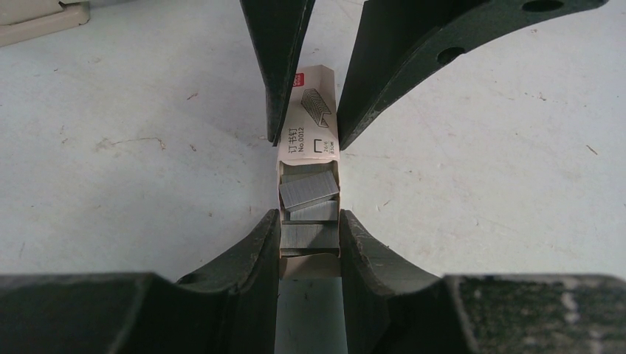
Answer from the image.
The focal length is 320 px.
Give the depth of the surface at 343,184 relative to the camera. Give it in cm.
16.4 cm.

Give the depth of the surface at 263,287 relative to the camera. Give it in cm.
8.2 cm.

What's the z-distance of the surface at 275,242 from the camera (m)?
0.102 m.

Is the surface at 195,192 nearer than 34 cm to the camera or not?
Yes.

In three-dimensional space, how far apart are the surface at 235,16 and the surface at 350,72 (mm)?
122 mm.

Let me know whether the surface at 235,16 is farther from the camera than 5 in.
Yes.

